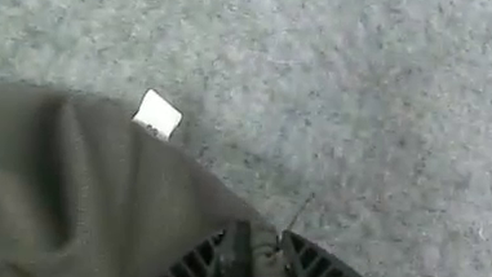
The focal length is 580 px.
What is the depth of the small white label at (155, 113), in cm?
19.3
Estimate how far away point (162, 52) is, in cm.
19.6
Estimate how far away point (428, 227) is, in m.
0.22
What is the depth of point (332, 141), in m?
0.21
